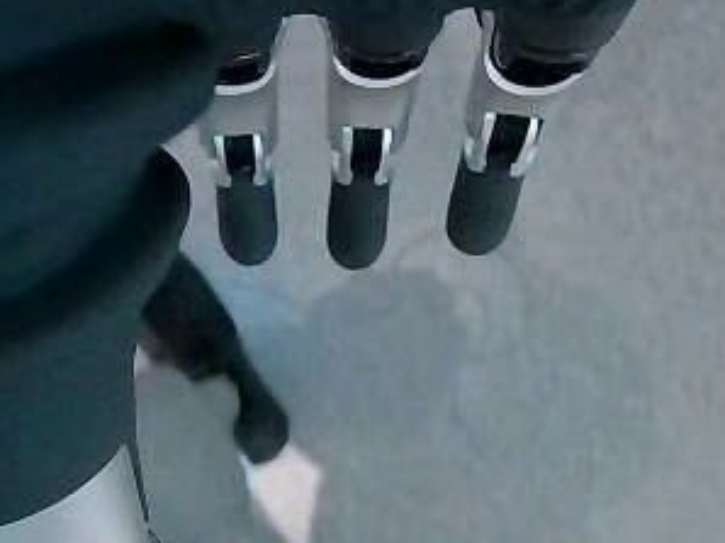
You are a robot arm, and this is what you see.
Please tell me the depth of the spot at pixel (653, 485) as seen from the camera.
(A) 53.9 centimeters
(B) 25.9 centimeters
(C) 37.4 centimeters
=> (A) 53.9 centimeters
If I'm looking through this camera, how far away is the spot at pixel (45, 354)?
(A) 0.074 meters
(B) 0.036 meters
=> (A) 0.074 meters
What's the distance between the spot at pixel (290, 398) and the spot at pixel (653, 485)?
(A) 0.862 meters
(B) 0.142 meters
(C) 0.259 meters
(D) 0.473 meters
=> (C) 0.259 meters
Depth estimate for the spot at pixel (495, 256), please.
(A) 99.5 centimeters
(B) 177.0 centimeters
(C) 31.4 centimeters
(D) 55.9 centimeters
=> (D) 55.9 centimeters
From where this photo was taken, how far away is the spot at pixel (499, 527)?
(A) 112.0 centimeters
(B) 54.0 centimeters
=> (B) 54.0 centimeters
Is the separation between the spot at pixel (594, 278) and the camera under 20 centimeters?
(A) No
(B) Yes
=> (A) No
